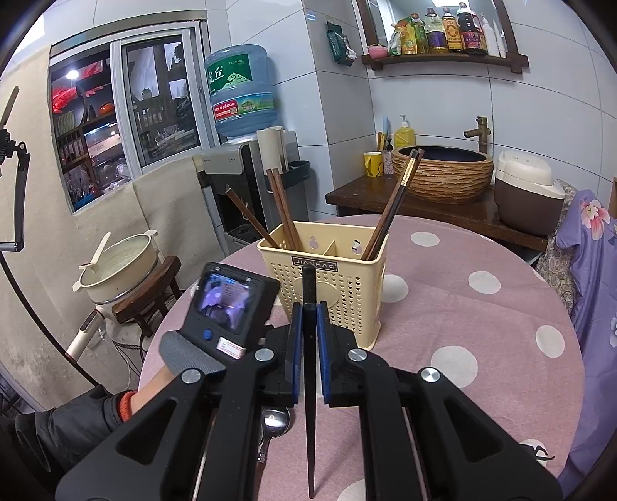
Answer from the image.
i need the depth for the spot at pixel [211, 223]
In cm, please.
107.2 centimetres or so.
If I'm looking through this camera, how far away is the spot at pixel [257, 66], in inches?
The spot at pixel [257, 66] sits about 27.0 inches away.
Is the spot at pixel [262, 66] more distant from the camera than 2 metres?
No.
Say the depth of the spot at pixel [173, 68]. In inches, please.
That's 29.6 inches.
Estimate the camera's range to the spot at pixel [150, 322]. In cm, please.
53.5 centimetres or so.
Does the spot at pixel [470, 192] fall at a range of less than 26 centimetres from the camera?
No.
